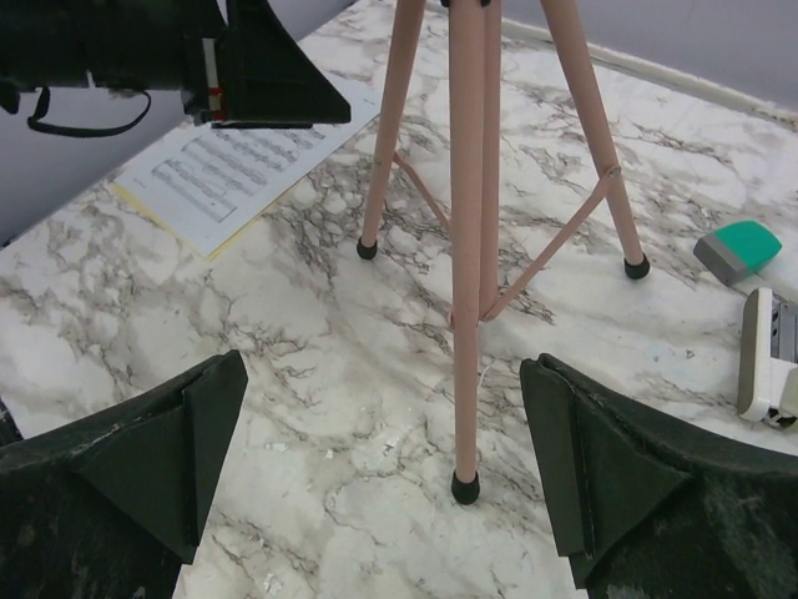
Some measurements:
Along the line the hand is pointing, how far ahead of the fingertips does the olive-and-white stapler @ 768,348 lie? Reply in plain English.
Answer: In the gripper's forward direction, the gap from the tips to the olive-and-white stapler @ 768,348 measures 11.2 cm.
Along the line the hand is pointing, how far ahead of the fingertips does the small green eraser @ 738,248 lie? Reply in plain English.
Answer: In the gripper's forward direction, the gap from the tips to the small green eraser @ 738,248 measures 20.5 cm.
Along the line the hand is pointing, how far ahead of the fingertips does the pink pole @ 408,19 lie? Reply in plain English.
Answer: In the gripper's forward direction, the gap from the tips to the pink pole @ 408,19 measures 18.6 cm.
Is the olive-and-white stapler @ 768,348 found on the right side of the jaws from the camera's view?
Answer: yes
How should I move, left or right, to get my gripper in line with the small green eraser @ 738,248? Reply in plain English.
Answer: The lateral correction needed for the small green eraser @ 738,248 is to the right.
